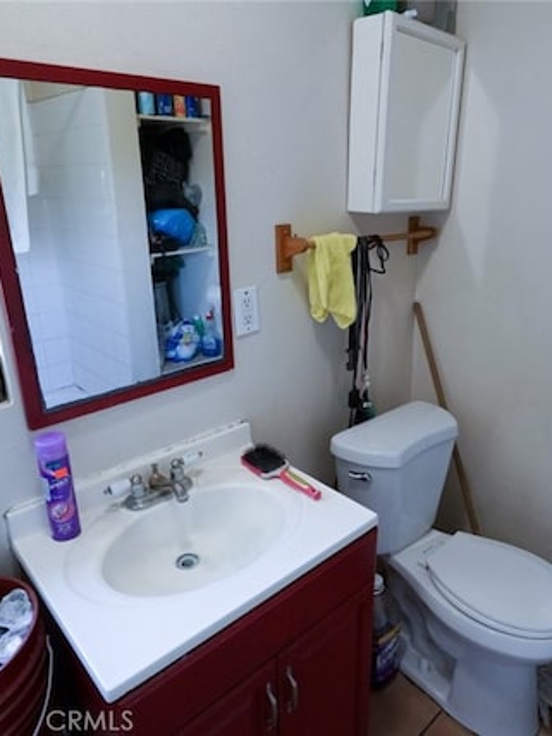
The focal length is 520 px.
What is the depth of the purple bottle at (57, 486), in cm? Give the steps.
Edges: (47, 431), (68, 540)
Physical size ≈ 22.7 cm
Size in pixels = √((68 − 47)² + (540 − 431)²) = 111 px
Depth = focal length × physical size / size in pixels = 520 × 22.7 / 111 = 106.3 cm
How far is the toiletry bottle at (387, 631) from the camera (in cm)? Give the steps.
Edges: (381, 574), (379, 689)
Physical size ≈ 37.3 cm
Size in pixels = √((381 − 379)² + (689 − 574)²) = 115 px
Depth = focal length × physical size / size in pixels = 520 × 37.3 / 115 = 168.7 cm
